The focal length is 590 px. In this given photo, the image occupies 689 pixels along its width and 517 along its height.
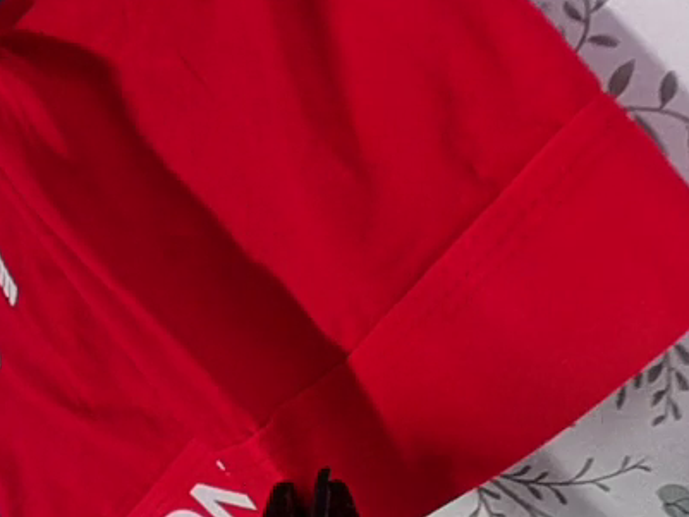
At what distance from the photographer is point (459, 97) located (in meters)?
0.107

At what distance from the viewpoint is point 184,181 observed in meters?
0.131

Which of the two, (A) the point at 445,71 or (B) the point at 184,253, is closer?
(A) the point at 445,71

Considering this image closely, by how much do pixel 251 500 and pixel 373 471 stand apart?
1.35 inches

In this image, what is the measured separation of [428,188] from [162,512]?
108mm

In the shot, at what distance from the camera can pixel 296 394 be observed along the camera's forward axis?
12.0 cm

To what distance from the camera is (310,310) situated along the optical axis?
0.401 feet

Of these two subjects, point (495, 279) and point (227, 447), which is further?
point (227, 447)

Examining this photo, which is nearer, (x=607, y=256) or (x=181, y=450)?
(x=607, y=256)

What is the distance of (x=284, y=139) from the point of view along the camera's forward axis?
120 millimetres

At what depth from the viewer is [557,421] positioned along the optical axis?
0.339ft

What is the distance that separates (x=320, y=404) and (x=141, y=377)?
0.169 ft

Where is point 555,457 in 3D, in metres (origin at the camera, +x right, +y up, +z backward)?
(0.043, -0.041, -0.110)

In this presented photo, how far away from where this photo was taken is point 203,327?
12.4 cm

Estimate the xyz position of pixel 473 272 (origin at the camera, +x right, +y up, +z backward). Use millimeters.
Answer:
(24, -3, -107)

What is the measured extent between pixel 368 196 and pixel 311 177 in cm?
1.3

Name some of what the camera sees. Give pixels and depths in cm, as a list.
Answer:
- underwear (267, 107): 12.2 cm
- red waistband (507, 346): 10.5 cm

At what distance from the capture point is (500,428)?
4.20 inches
